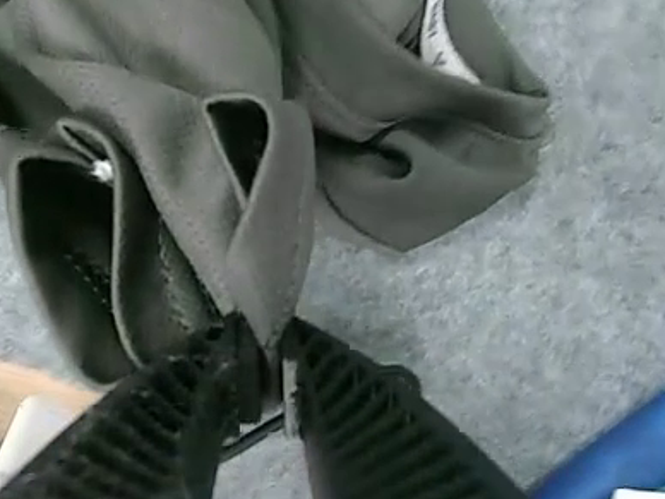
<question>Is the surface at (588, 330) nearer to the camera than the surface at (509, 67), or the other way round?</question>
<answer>Closer: the surface at (509, 67)</answer>
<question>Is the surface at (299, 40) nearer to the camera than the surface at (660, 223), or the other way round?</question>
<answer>Closer: the surface at (299, 40)</answer>
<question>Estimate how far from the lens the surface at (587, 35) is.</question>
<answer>It's 9.1 in away.</answer>
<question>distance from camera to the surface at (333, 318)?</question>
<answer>Depth: 9.6 in.</answer>
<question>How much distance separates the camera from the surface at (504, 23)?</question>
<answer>Around 8.9 in.</answer>
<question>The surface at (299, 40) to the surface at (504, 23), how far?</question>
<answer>Best guess: 2.6 in.</answer>
